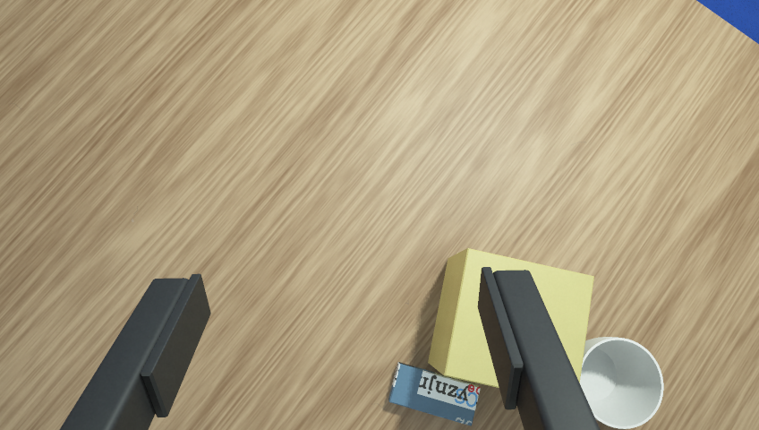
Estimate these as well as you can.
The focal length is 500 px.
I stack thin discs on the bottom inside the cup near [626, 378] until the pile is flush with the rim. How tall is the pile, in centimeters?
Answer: 4.3 cm
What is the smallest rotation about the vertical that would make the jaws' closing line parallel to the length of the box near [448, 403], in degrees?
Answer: 17 degrees
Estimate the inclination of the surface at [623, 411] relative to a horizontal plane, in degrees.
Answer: 80 degrees
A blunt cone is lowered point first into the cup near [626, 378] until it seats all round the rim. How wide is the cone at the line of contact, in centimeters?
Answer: 5.7 cm
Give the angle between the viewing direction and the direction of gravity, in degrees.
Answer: 11 degrees
